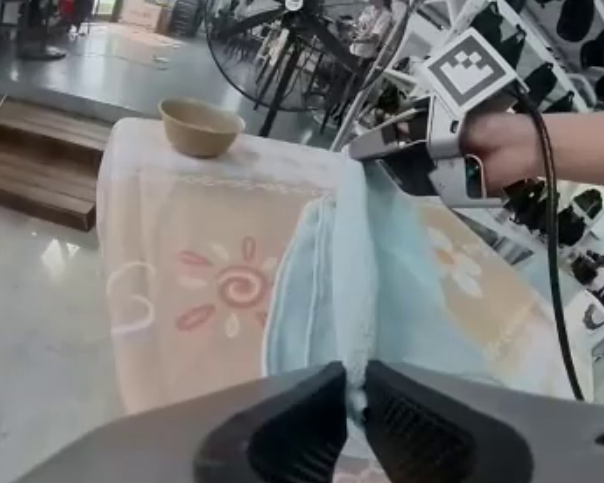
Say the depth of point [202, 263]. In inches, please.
The estimated depth of point [202, 263] from the camera is 8.7 in.

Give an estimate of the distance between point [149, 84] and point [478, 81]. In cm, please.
From point [149, 84] to point [478, 81] it is 235.8 cm.

